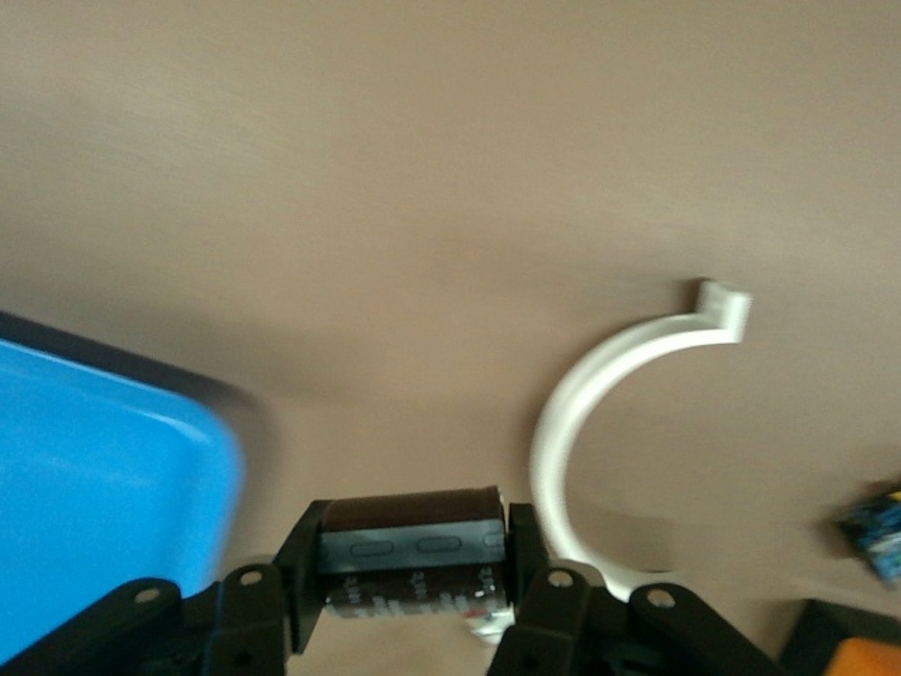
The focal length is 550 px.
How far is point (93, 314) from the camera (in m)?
0.263
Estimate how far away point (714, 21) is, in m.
0.248
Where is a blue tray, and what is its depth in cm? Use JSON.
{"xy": [123, 472], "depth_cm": 28.3}
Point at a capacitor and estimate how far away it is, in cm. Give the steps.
Pixel: (417, 552)
Edges: (408, 495), (415, 613)
Span in pixels = sqrt((415 - 408)^2 + (613 - 495)^2) = 118 px
True span ≈ 2.9 cm
Distance = focal length * true span / span in pixels = 550 * 2.9 / 118 = 13.5 cm
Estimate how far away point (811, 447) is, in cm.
30.6
